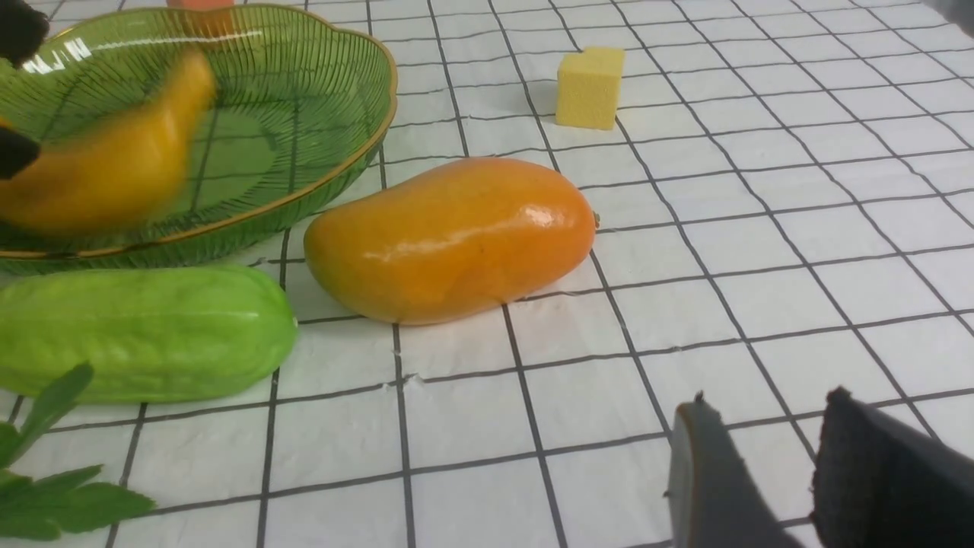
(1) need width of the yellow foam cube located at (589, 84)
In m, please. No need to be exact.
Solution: 0.04
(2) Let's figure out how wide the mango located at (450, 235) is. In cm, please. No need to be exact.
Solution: 6
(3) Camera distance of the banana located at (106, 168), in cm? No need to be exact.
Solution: 32
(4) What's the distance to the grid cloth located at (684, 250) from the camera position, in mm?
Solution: 333
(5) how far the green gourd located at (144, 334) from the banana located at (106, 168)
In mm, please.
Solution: 121
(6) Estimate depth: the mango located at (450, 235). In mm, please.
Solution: 267
